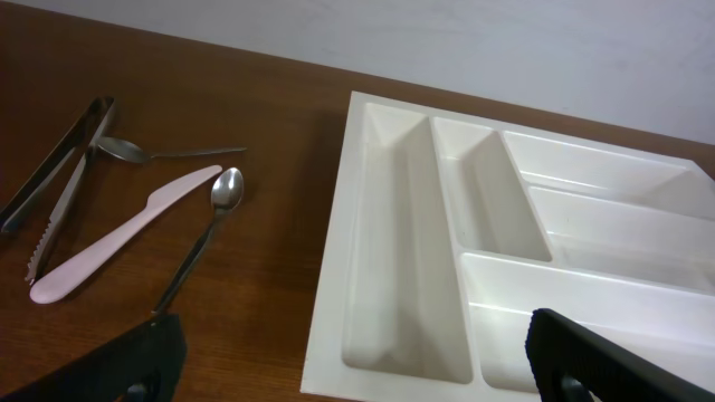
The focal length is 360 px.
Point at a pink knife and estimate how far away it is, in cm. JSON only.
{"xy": [63, 279], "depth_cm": 23.2}
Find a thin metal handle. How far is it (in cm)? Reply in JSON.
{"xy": [184, 269], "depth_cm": 26.1}
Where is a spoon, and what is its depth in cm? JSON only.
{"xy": [227, 191], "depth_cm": 30.7}
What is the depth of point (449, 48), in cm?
56.6
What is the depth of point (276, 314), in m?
0.250
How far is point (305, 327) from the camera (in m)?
0.246
